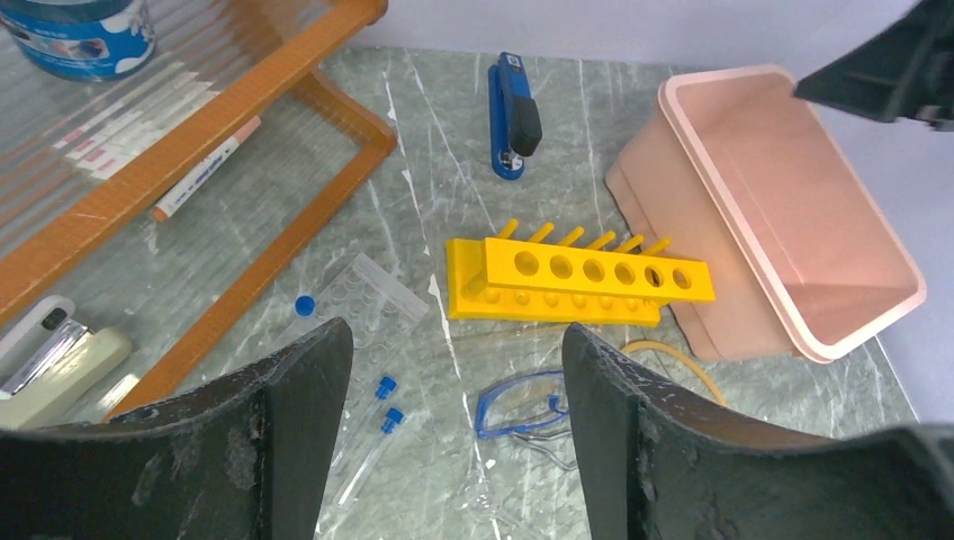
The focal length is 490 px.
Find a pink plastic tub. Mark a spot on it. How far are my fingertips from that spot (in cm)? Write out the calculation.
Where the fingertips would meet: at (455, 330), depth: about 14.9 cm
Pink plastic tub: at (730, 199), depth: about 42.2 cm
Ahead = object depth - fingertip depth = 42.2 - 14.9 = 27.3 cm
Right of the fingertips: about 22.9 cm
Down from the fingertips: about -8.2 cm
Straight-line distance = sqrt(ahead^2 + right^2 + down^2) = sqrt(27.3^2 + 22.9^2 + (-8.2)^2) = 36.6 cm
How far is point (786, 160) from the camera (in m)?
0.556
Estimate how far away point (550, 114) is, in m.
0.591
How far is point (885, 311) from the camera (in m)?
0.447
